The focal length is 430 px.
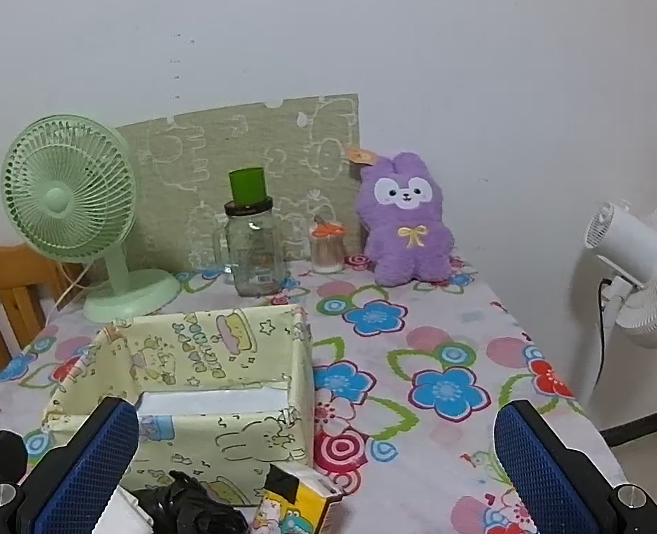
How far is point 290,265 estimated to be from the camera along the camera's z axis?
74.3cm

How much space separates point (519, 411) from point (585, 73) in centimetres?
83.1

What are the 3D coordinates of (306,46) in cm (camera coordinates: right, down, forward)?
(-3.5, -36.3, 64.5)

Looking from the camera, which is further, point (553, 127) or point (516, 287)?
point (516, 287)

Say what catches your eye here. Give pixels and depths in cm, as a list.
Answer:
- purple plush rabbit [407, 220]: 62.9 cm
- crumpled black bag [190, 511]: 22.9 cm
- pale yellow fabric basket [208, 441]: 25.8 cm
- green lid [248, 187]: 59.6 cm
- white floor fan [652, 269]: 60.1 cm
- green desk fan [75, 202]: 49.0 cm

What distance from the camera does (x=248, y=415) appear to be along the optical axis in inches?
10.06

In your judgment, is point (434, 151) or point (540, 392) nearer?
point (540, 392)

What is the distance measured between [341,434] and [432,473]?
3.59 inches

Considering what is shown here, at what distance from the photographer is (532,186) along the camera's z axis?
2.442 ft

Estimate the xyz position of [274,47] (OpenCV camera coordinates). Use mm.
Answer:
(-86, -363, 642)

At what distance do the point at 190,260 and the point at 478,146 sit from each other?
1.844 feet

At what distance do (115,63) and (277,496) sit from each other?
0.718 meters

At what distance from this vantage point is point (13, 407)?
40.3 cm

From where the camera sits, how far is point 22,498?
5.9 centimetres

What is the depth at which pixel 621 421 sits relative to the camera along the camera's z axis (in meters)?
1.022

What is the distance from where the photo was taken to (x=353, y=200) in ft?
2.445

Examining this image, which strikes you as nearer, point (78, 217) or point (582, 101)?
point (78, 217)

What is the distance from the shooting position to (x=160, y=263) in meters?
0.768
